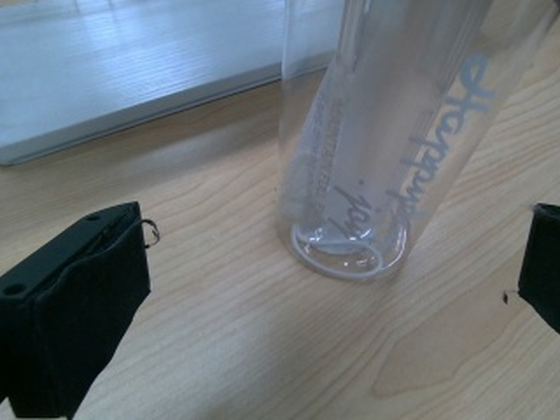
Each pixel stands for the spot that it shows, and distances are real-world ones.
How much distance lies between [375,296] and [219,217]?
0.09m

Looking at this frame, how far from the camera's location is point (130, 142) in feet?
0.71

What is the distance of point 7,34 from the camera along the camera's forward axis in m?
0.26

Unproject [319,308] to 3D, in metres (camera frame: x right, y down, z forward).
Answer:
(0.018, 0.044, 0.167)

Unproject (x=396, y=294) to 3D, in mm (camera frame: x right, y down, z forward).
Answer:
(54, 39, 173)

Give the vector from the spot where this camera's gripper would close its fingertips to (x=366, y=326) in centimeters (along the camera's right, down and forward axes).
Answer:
(2.3, 4.4, 5.2)

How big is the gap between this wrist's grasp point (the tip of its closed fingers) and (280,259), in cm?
7.2

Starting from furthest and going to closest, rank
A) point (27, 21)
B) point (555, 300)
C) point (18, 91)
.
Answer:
point (27, 21) > point (18, 91) > point (555, 300)

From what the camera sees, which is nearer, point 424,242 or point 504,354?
point 504,354

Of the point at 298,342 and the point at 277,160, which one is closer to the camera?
the point at 298,342

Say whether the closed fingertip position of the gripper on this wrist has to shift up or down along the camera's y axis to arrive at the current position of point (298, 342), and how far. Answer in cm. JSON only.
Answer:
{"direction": "down", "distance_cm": 4.9}

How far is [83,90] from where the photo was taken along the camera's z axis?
0.23m

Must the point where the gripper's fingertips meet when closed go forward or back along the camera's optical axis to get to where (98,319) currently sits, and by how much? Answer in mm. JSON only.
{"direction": "back", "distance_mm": 40}

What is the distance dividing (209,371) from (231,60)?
194mm

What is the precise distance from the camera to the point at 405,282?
0.583 ft

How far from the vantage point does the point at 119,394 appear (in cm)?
14.3

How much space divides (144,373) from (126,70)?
0.18 meters

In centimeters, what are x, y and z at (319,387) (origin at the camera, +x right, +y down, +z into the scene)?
(1.6, 7.0, 14.8)

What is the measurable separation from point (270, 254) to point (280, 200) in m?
0.03

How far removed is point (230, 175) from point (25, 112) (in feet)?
0.39

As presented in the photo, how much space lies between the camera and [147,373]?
0.15m

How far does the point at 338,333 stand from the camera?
6.35 inches

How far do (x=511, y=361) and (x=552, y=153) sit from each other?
153 millimetres

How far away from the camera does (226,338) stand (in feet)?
0.52

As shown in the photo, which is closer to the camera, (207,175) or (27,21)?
(207,175)

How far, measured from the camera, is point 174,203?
196 mm

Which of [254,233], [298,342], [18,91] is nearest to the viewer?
[298,342]
